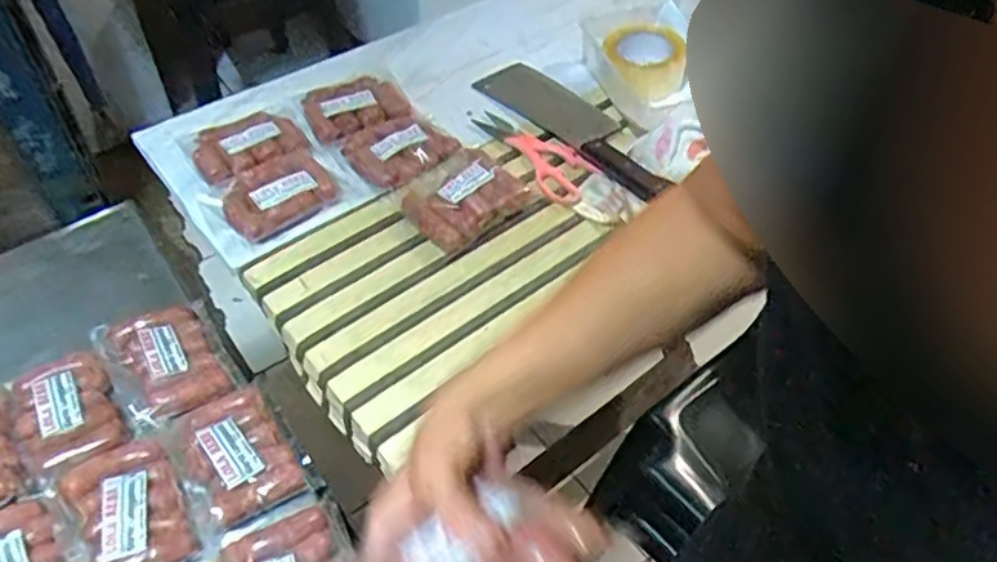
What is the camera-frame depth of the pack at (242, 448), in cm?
69.9
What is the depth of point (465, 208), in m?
0.821
